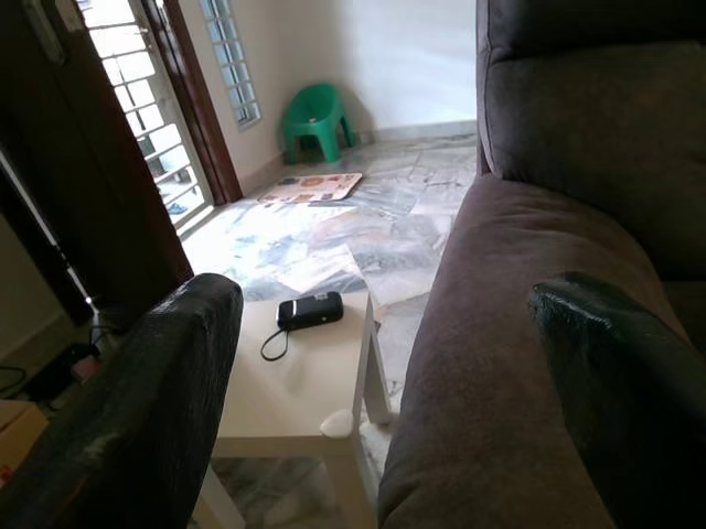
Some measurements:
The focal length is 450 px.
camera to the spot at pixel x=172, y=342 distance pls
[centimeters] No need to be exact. about 7 cm
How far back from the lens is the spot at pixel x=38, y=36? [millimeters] about 772 mm
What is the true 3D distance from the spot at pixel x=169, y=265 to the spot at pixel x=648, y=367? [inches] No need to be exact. about 35 in
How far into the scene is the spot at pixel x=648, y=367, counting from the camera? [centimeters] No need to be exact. about 6 cm
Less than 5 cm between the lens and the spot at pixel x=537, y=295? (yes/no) no
